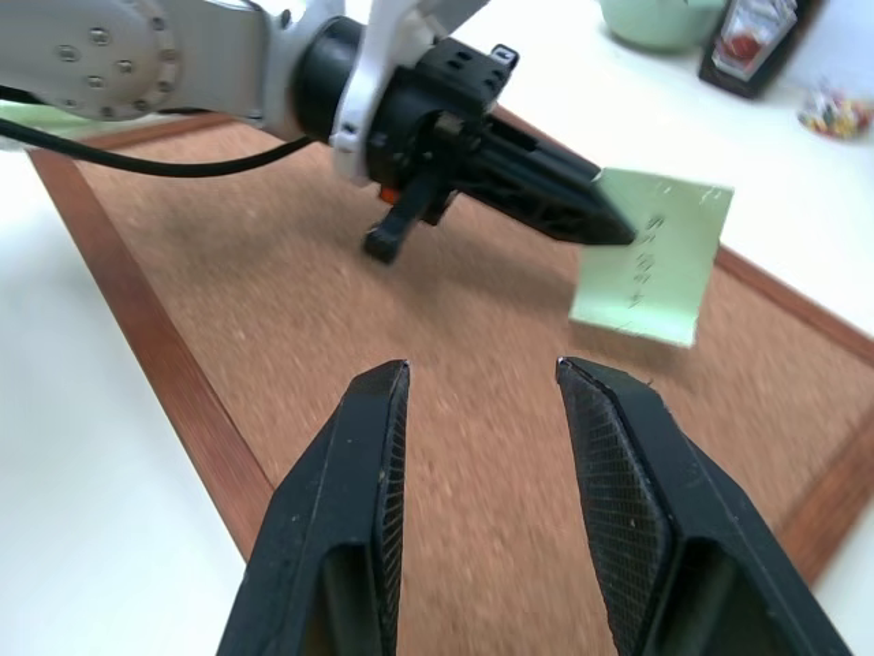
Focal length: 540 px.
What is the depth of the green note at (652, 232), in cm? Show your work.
Actual size ≈ 6.4 cm
Opposite edges: (629, 332), (666, 178)
Apparent size = √((666 - 629)² + (332 - 178)²) = 158 px
Distance = focal length × actual size / apparent size = 540 × 6.4 / 158 = 21.9 cm
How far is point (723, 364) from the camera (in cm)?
24.5
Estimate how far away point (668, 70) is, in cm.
52.8
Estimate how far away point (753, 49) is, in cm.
46.3
